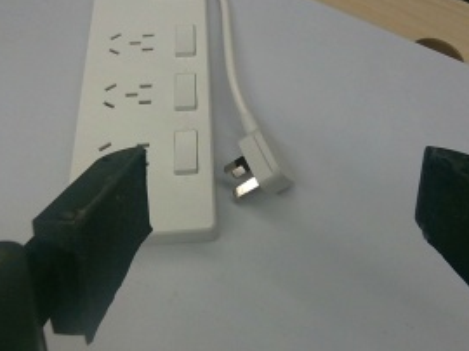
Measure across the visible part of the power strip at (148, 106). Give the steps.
Physical size ≈ 8.3 cm
Endpoints: (81, 109), (209, 104)
Apparent size = √((209 − 81)² + (109 − 104)²) = 128 px
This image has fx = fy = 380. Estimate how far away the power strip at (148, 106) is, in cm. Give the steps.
Distance from the camera = focal length × physical size ÷ apparent size = 380 × 8.3 ÷ 128 = 24.6 cm
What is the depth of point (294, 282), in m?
0.22
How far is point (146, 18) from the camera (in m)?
0.28
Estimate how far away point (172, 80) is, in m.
0.26
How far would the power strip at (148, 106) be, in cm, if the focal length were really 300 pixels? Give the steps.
Distance from the camera = focal length × physical size ÷ apparent size = 300 × 8.3 ÷ 128 = 19.5 cm
